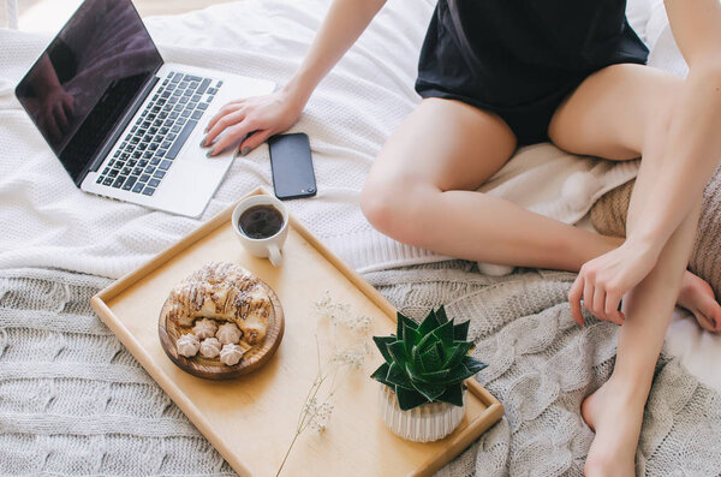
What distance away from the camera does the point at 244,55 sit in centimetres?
136

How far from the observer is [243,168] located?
119cm

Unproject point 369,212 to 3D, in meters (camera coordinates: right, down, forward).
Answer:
(0.01, -0.04, 1.04)

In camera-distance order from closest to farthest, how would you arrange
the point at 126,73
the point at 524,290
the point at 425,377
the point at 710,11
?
1. the point at 425,377
2. the point at 710,11
3. the point at 524,290
4. the point at 126,73

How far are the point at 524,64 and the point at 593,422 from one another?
60cm

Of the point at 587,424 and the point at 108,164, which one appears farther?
the point at 108,164

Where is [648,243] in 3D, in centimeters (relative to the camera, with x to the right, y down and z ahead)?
(39, 1, 86)

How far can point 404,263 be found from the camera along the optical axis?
1075 mm

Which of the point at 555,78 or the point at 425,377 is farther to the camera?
the point at 555,78

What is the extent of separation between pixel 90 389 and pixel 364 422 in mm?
417

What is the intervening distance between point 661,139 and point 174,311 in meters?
0.75

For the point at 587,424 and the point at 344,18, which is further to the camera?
the point at 344,18

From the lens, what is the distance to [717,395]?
0.89 meters

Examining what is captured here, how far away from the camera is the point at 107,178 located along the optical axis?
3.80 ft

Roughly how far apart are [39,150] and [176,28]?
0.43m

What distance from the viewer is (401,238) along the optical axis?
41.1 inches

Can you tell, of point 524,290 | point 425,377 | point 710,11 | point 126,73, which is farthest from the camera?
point 126,73

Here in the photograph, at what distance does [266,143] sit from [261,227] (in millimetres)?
313

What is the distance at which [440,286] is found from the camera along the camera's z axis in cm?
104

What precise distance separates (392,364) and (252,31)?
95 cm

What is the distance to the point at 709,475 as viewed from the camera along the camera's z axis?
33.0 inches

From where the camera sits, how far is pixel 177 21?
1455mm

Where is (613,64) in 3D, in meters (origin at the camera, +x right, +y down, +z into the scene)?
(0.44, -0.30, 1.09)
